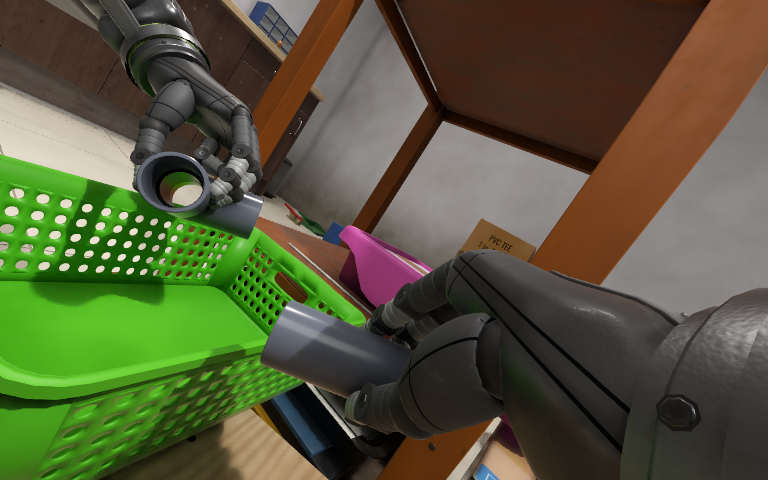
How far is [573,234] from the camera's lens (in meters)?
0.31

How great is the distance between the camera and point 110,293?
0.997 feet

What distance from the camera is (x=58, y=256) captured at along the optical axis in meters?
0.27

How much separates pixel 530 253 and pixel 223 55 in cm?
205.7

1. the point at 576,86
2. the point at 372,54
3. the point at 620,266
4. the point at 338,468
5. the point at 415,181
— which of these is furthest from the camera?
the point at 372,54

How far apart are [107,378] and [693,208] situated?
242.9 centimetres

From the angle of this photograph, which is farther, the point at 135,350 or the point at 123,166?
the point at 123,166

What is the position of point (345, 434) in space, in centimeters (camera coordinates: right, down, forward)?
(-4.9, 24.9, 39.4)

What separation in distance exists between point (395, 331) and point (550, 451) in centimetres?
10.6

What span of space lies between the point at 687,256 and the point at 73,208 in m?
2.38

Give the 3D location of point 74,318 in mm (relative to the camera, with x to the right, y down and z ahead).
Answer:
(-256, 65, 255)

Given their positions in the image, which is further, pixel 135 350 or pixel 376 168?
pixel 376 168

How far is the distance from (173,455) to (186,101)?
254 mm

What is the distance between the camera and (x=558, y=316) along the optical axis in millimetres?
60

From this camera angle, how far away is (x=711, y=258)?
163.0cm

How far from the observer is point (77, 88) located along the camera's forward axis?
141.9cm

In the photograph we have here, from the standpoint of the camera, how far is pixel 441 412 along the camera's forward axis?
79 mm

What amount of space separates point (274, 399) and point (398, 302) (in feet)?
1.22

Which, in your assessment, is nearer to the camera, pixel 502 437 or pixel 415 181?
pixel 502 437

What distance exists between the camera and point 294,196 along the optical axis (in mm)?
3111

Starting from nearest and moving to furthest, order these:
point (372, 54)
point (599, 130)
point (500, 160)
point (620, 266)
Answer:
point (599, 130), point (620, 266), point (500, 160), point (372, 54)

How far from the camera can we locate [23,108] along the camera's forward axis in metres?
1.17

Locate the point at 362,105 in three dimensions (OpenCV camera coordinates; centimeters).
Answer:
(-20.8, -130.1, 298.3)
